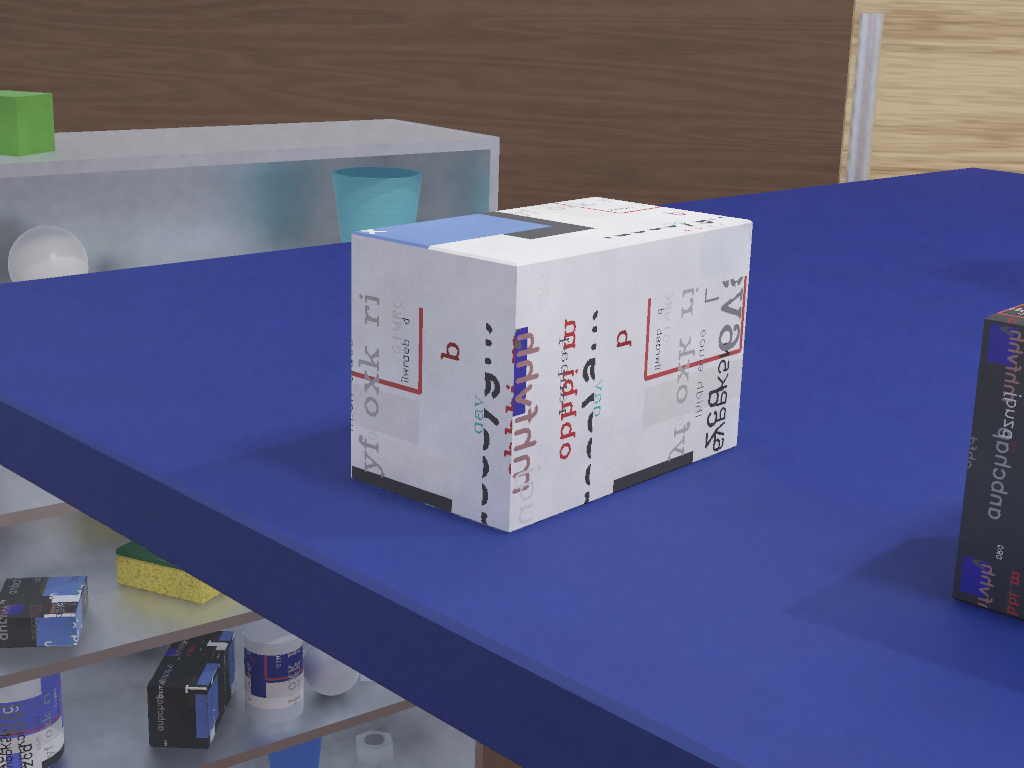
### So how far away from us is the spot at pixel <519, 211> in this picture? Give it in centimeters.
Roughly 50.3 centimeters from the viewpoint.

### So how far away from us is the box located at <544, 354> in this picture? Give it in centimeters.
Roughly 43.0 centimeters from the viewpoint.

### So how far away from us is the spot at pixel <522, 91> in this picture? Give it in centimeters.
Roughly 285.5 centimeters from the viewpoint.

### So how far away from us is the spot at pixel <871, 498> in this picture? Give it in centimeters.
Roughly 47.4 centimeters from the viewpoint.

### So how far away from us is the spot at pixel <343, 139> in this picture? Give it in centimeters.
Roughly 135.2 centimeters from the viewpoint.

### So how far away from us is the spot at pixel <273, 243> in this picture? Give it in centimeters.
Roughly 149.3 centimeters from the viewpoint.

